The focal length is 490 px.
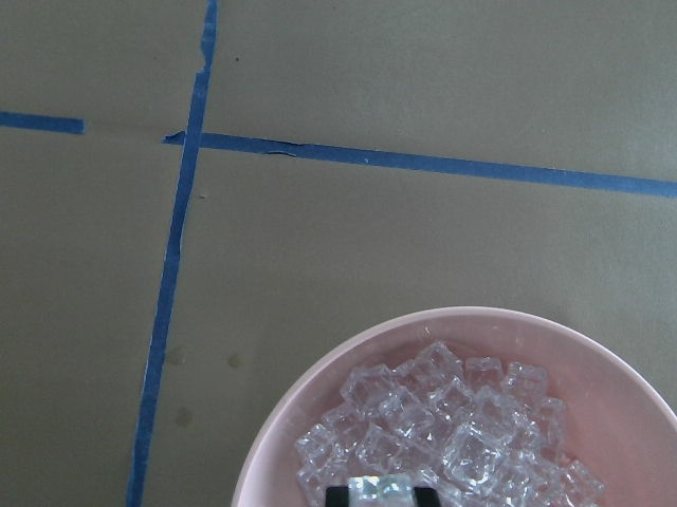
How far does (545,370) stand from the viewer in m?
0.255

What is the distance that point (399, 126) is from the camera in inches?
12.69

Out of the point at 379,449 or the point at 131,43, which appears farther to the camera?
the point at 131,43

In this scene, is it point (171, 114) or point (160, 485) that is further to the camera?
point (171, 114)

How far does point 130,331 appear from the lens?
0.305 m

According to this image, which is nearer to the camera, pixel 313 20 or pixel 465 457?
pixel 465 457

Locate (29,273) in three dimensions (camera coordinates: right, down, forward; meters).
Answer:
(-0.197, 0.013, 0.309)

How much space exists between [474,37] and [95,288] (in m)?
0.298

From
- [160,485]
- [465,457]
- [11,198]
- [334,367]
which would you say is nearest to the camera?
[334,367]

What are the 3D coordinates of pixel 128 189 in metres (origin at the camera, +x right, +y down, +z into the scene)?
(-0.137, -0.040, 0.316)

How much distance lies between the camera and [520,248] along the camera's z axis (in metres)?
0.312

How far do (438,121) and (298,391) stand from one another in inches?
8.02

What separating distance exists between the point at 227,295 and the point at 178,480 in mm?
114

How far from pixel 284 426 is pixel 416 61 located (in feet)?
0.803

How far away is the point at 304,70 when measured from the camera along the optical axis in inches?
12.88

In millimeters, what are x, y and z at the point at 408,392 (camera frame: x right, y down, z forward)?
(37, 75, 259)

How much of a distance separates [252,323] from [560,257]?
0.200 meters

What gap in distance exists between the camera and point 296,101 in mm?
324

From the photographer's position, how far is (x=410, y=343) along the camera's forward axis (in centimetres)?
25.6

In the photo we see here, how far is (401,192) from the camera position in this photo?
0.317m

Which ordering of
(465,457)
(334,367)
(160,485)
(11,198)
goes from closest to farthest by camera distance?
(334,367)
(465,457)
(160,485)
(11,198)

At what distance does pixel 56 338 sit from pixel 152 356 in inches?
2.43

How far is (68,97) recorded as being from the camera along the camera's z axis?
324 mm
